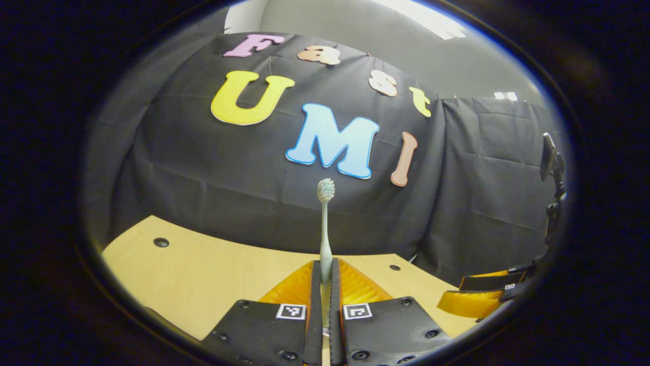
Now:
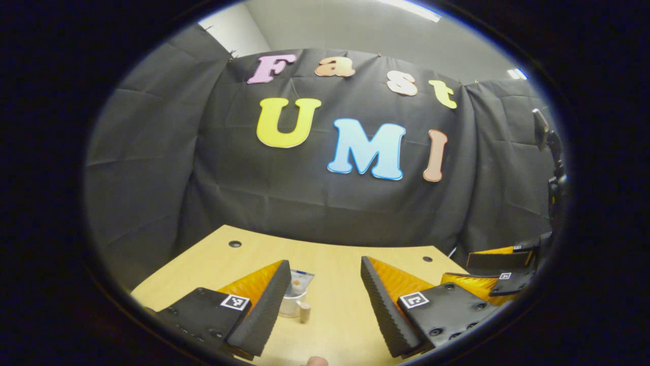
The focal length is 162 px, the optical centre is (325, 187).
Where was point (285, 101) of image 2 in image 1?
[255, 76]
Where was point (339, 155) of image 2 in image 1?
[303, 143]
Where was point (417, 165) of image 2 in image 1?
[386, 166]
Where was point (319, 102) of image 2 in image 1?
[292, 82]
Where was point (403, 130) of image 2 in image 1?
[377, 127]
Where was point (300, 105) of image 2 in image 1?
[271, 82]
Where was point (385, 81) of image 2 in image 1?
[367, 77]
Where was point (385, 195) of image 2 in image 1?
[348, 195]
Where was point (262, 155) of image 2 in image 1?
[210, 132]
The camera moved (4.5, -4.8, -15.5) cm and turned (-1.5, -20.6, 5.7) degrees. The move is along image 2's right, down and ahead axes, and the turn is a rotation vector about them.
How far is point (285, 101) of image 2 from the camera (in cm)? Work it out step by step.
Same point in image 1: (255, 76)
Lens distortion: too large to triangulate
Depth by eye ~ 77.7 cm
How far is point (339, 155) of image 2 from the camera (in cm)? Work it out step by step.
Same point in image 1: (303, 143)
Lens distortion: too large to triangulate
Depth by eye ~ 80.3 cm
